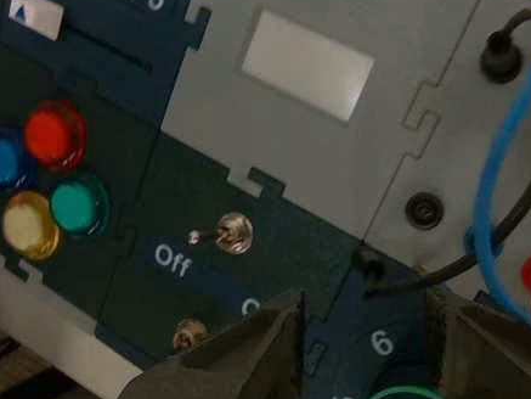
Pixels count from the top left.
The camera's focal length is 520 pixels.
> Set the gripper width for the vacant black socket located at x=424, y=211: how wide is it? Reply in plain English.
The estimated width of the vacant black socket located at x=424, y=211 is 0.6 inches.
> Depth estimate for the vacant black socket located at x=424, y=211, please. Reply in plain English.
The vacant black socket located at x=424, y=211 lies at roughly 7.4 inches from the camera.
